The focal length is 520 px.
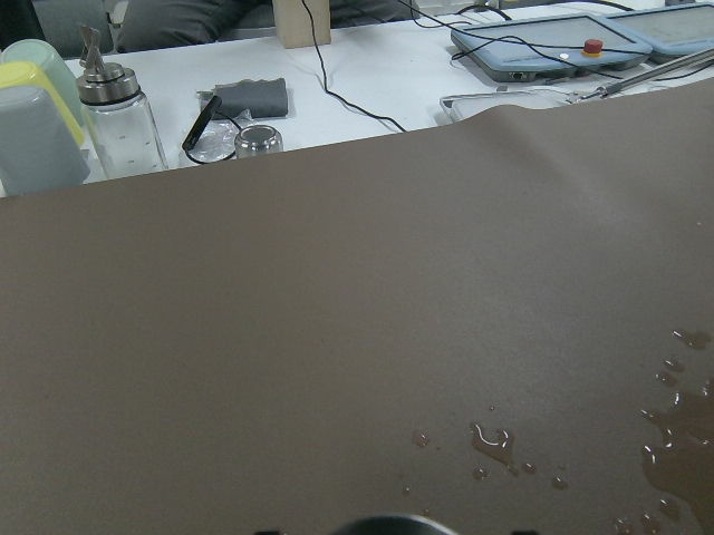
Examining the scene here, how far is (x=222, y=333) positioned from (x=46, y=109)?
0.294 meters

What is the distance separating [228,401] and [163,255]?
0.455 ft

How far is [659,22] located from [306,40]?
69.5 centimetres

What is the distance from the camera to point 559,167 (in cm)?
44.7

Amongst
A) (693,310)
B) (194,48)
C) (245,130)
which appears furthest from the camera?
(194,48)

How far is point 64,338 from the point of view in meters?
0.307

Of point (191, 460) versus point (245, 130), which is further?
point (245, 130)

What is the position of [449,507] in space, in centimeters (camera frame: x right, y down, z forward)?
(4.0, 10.5, 22.9)

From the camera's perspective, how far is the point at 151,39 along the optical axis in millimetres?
1048

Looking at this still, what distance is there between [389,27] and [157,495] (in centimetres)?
107.6

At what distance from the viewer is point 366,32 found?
42.43 inches

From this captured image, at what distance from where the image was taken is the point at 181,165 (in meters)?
0.653

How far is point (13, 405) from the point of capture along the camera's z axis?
0.272m

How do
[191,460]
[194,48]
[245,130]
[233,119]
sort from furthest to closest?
[194,48], [233,119], [245,130], [191,460]

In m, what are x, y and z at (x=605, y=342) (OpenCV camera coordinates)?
(0.143, 0.042, 0.299)

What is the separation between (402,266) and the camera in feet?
1.153

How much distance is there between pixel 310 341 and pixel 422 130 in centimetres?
28.2

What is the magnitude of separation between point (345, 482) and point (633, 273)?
236 mm

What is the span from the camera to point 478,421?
26.1 cm

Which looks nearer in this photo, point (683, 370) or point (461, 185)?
point (683, 370)

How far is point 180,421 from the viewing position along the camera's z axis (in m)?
0.263

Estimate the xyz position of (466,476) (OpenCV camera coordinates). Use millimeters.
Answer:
(50, 95, 239)

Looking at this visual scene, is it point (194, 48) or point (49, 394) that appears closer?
point (49, 394)
